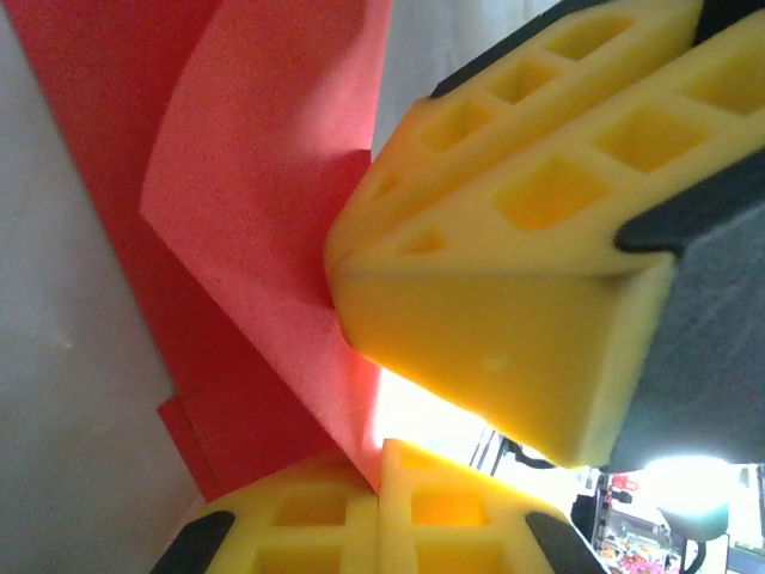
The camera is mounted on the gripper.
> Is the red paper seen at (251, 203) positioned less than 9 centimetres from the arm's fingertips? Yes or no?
Yes
